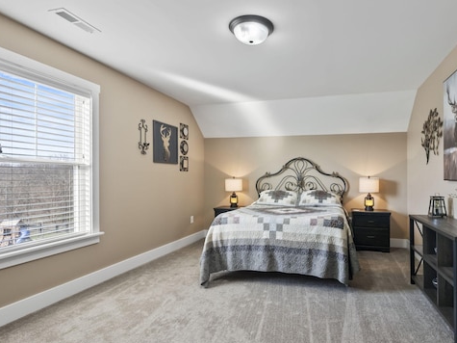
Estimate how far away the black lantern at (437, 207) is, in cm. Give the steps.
Opposite edges: (437, 195), (437, 218)
Physical size ≈ 23.3 cm
Apparent size = 218 - 195 = 23 px
Focal length ≈ 280 px
Depth = focal length * physical size / apparent size = 280 * 23.3 / 23 = 283.7 cm
